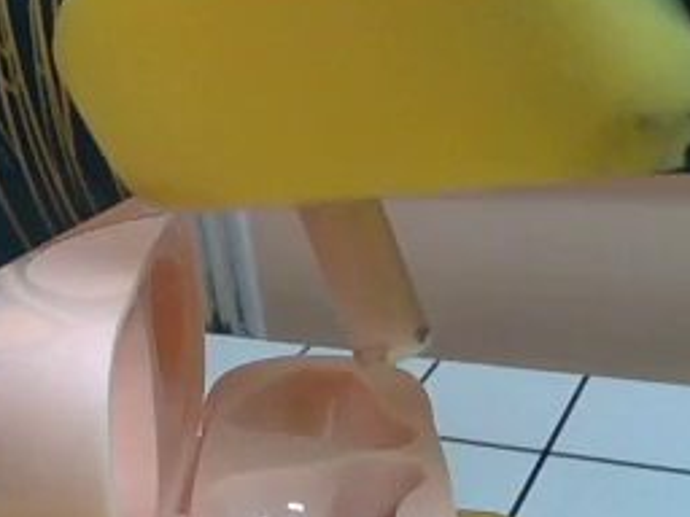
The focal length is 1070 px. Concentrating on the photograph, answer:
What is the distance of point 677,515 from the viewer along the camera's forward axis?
0.542 metres

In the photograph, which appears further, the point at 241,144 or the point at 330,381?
the point at 330,381

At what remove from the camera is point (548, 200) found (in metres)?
0.734

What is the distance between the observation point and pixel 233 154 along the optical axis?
2.51 inches

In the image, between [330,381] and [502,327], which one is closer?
[330,381]

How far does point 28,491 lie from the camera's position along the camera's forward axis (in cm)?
6.6

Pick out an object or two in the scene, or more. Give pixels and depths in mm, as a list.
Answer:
- pale pink earbud (365,278): 79 mm

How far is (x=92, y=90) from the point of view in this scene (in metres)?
0.066

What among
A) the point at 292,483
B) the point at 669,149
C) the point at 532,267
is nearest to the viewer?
the point at 669,149

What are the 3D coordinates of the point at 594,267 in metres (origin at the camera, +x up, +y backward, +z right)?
(-0.006, -0.734, 0.169)

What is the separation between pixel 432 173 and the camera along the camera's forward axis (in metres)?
0.059

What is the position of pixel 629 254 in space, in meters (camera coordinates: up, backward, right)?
(0.003, -0.721, 0.189)

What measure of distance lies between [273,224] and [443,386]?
0.726 feet

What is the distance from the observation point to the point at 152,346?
0.082 m

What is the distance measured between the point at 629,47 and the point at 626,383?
0.642 metres

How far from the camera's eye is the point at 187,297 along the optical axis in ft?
0.308

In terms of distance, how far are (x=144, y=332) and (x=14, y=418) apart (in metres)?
0.015

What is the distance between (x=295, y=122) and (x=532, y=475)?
0.553m
